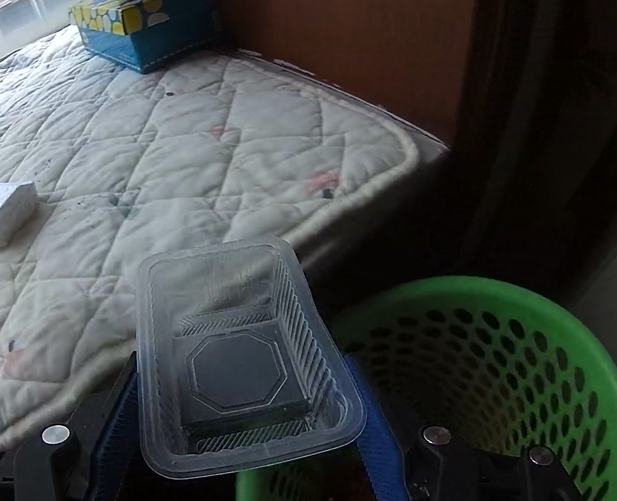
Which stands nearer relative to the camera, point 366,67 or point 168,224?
point 168,224

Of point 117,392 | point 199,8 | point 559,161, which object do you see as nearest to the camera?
point 117,392

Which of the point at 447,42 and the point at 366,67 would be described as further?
the point at 366,67

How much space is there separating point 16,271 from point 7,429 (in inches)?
4.70

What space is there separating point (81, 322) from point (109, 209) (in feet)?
0.31

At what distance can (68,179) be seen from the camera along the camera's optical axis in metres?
0.27

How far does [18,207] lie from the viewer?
0.768 feet

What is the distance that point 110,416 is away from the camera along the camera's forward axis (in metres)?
0.07

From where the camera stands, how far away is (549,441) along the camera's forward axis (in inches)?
10.00

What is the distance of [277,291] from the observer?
133 mm

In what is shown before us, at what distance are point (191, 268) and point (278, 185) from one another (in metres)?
0.13

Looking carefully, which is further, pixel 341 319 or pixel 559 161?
pixel 559 161

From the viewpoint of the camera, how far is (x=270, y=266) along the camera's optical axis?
0.14 metres

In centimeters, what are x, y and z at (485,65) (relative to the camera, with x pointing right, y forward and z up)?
(12.5, 21.8, 12.4)

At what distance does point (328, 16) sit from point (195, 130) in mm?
151

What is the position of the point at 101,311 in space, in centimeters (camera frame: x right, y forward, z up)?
(-11.7, 19.2, -3.5)

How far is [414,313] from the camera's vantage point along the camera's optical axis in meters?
0.28

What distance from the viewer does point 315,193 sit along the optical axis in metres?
0.24

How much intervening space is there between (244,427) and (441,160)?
243mm

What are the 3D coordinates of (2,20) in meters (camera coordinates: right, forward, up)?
(-0.583, 0.470, 0.483)

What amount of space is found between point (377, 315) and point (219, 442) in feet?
0.62

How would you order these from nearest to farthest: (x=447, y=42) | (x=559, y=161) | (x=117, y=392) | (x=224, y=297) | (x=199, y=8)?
(x=117, y=392) < (x=224, y=297) < (x=447, y=42) < (x=199, y=8) < (x=559, y=161)

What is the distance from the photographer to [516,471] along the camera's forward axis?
6.8 centimetres
